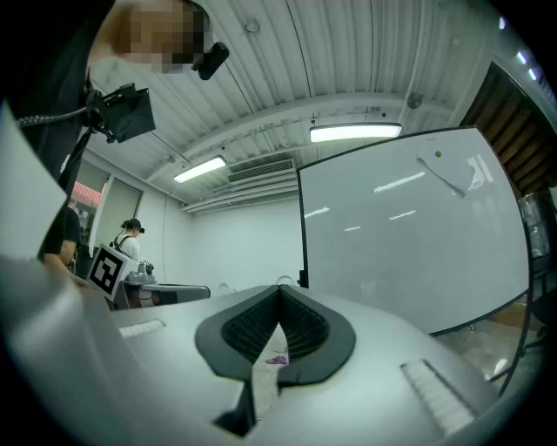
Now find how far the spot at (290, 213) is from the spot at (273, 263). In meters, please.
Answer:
1.09
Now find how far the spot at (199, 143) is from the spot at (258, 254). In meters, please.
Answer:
2.30
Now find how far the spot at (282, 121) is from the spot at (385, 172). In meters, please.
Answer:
1.49
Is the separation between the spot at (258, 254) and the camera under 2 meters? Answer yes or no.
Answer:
No.
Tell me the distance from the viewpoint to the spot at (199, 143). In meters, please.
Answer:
1.52
